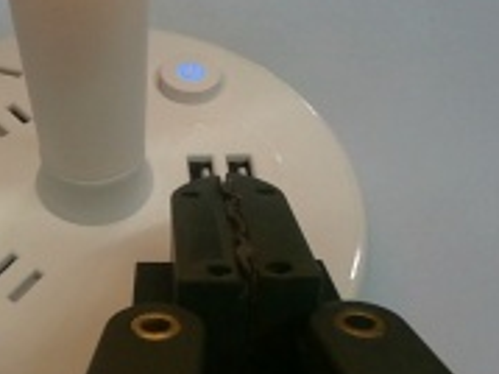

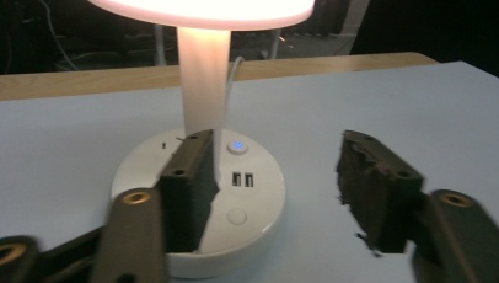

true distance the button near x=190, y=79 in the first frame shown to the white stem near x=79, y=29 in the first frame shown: 6.0 centimeters
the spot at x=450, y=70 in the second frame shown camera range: 48.4 centimeters
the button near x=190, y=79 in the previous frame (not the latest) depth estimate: 14.6 centimeters
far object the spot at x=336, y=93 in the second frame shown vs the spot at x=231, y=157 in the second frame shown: the spot at x=336, y=93 in the second frame shown
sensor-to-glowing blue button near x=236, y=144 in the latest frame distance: 20.8 centimeters
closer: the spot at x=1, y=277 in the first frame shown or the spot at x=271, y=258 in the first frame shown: the spot at x=271, y=258 in the first frame shown
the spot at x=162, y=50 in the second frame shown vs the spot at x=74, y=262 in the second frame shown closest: the spot at x=74, y=262 in the second frame shown
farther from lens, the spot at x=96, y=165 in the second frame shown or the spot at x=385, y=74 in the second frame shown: the spot at x=385, y=74 in the second frame shown
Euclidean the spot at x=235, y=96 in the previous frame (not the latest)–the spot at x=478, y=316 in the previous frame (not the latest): 7.8 centimeters
